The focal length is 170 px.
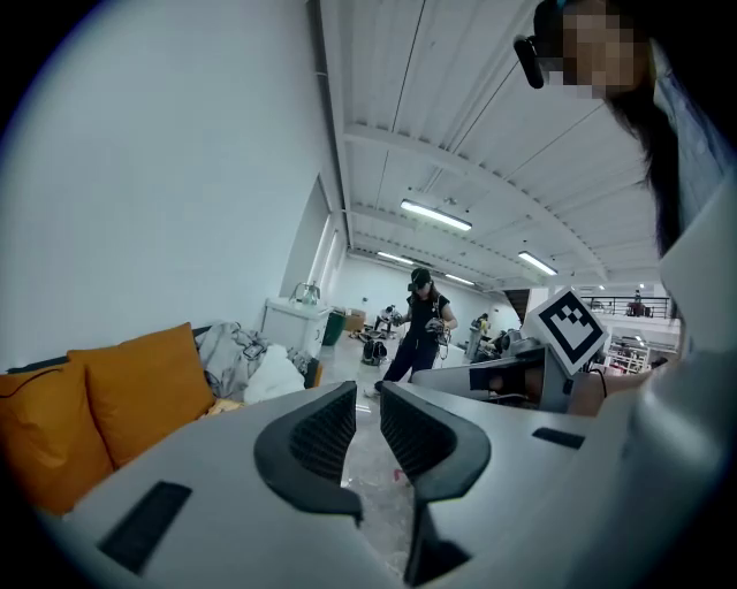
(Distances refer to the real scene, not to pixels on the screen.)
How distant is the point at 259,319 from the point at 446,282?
457.4cm

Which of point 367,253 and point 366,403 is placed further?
point 367,253

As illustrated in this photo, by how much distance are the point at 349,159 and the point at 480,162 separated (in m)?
1.707

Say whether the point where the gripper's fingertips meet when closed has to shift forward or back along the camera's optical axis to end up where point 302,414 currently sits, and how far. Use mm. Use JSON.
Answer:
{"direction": "back", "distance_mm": 40}

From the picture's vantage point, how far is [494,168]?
1.480m

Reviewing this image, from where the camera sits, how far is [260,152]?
762 millimetres

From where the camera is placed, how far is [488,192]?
188.9 centimetres

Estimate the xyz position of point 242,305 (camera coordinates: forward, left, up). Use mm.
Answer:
(1093, 906, -51)

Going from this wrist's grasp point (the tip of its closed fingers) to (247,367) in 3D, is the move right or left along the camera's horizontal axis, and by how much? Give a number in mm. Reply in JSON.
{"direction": "left", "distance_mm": 635}

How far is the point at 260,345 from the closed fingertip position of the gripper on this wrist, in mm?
1134

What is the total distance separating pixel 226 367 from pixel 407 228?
3.594 metres

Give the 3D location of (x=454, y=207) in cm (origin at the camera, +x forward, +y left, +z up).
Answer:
(253.4, -143.0, 151.7)

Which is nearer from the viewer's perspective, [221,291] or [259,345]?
[221,291]

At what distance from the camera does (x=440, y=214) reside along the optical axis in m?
2.343

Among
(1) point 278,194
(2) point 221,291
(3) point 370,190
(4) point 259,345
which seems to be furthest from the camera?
(3) point 370,190

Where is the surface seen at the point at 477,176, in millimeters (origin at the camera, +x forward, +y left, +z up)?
(1545, -1237, 1389)

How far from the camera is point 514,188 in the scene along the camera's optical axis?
1574 millimetres

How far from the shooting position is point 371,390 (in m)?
1.908

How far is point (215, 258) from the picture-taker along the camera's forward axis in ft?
2.431

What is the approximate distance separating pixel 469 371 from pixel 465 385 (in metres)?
0.013

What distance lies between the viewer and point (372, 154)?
1.905 meters

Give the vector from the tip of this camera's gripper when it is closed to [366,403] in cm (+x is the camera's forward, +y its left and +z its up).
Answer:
(151.7, 2.4, -102.5)

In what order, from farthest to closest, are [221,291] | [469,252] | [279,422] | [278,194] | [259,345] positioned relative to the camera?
[469,252]
[278,194]
[259,345]
[221,291]
[279,422]

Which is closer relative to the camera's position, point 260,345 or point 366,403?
point 260,345

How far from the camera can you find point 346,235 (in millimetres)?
4336

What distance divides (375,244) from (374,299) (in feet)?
4.856

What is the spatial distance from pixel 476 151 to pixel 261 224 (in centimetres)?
223.0
